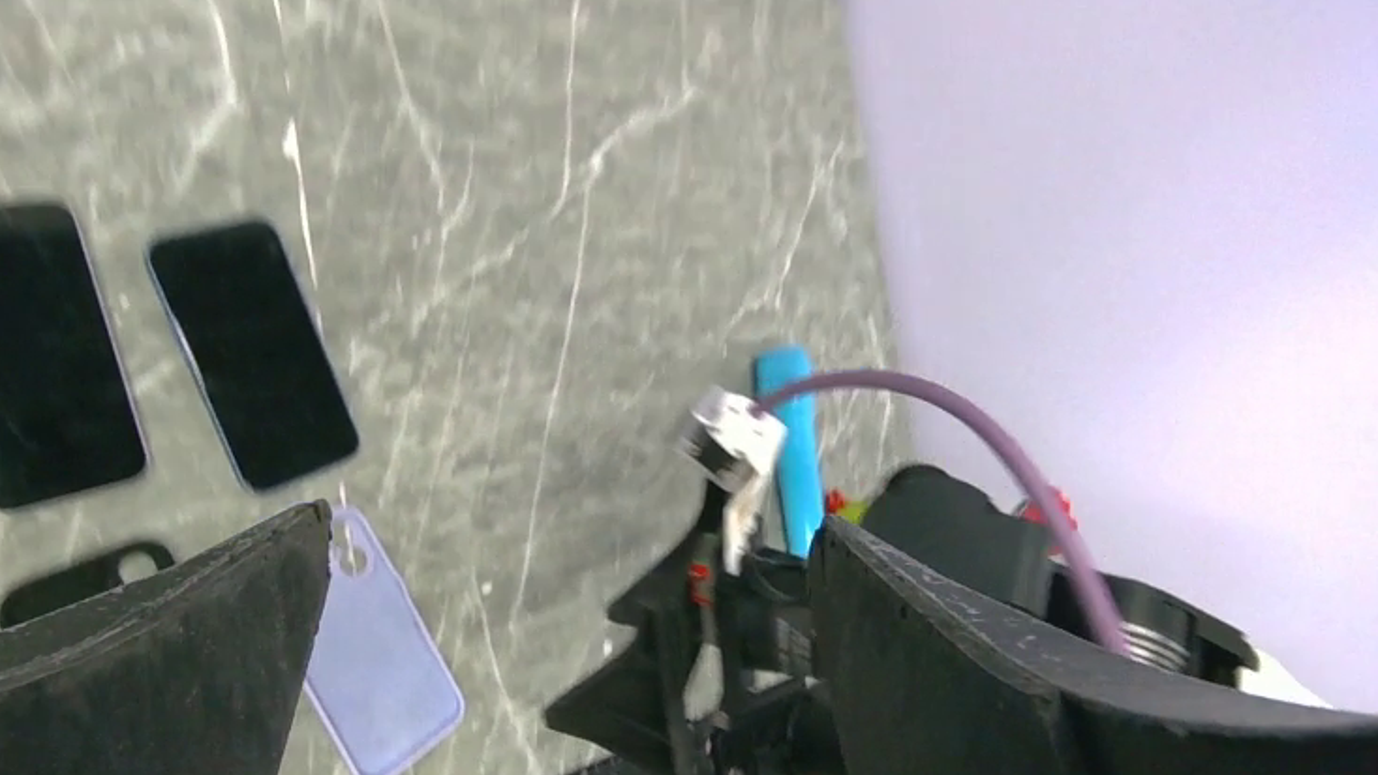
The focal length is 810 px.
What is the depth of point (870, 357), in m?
0.813
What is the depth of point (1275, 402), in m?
0.633
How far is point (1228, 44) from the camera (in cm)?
63.4
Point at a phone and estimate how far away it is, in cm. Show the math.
Location: (220, 267)
Edges: (205, 231), (306, 474)
Apparent size = √((306 - 205)² + (474 - 231)²) = 263 px
Physical size ≈ 14.5 cm
Distance = focal length × physical size / apparent size = 810 × 14.5 / 263 = 44.7 cm
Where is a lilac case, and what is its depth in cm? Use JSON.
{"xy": [380, 683], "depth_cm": 47.3}
